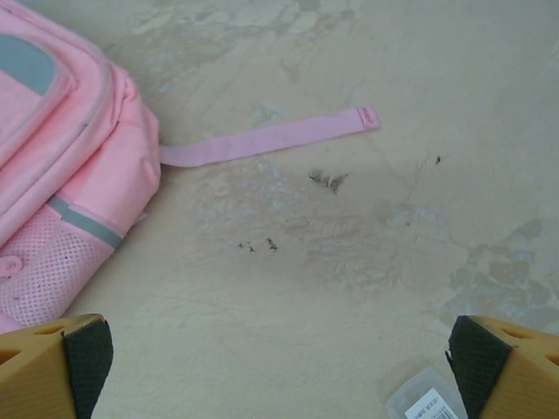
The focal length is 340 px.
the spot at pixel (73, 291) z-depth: 24.3 centimetres
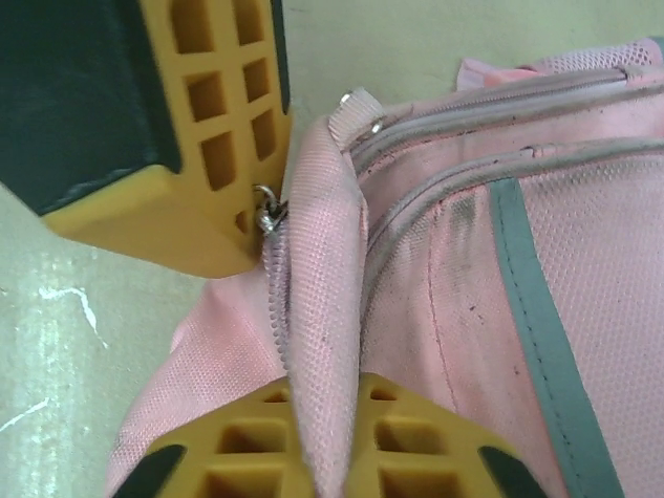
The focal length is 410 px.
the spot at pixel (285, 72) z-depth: 9.9 centimetres
